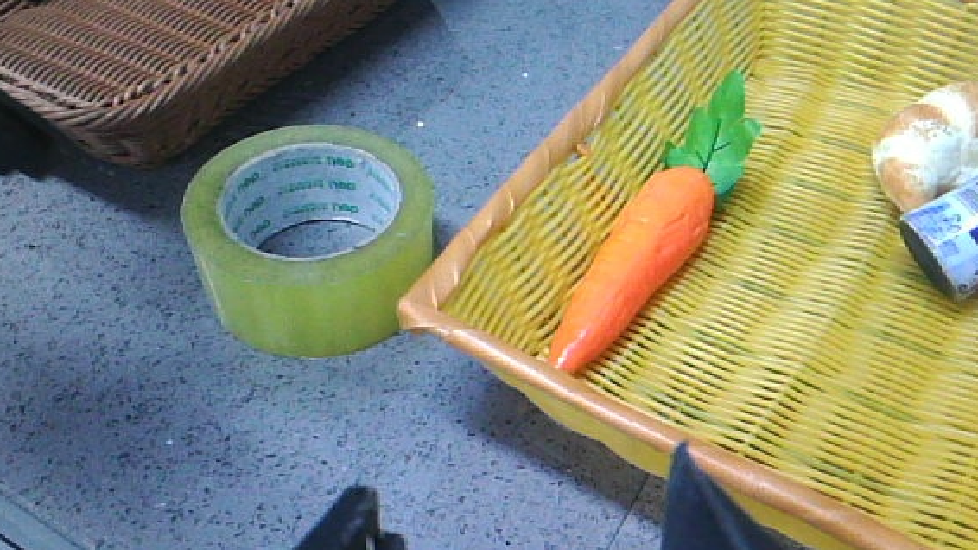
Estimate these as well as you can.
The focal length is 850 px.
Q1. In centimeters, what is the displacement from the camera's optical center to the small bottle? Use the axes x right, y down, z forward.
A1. (20.7, -3.4, 38.5)

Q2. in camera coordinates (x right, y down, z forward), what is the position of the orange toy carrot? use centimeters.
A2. (6.9, -3.8, 39.0)

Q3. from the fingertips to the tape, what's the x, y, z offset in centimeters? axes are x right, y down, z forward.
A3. (-11.8, -9.5, 30.4)

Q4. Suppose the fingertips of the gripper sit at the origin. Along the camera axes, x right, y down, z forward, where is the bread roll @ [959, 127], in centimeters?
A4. (22.3, -12.4, 31.7)

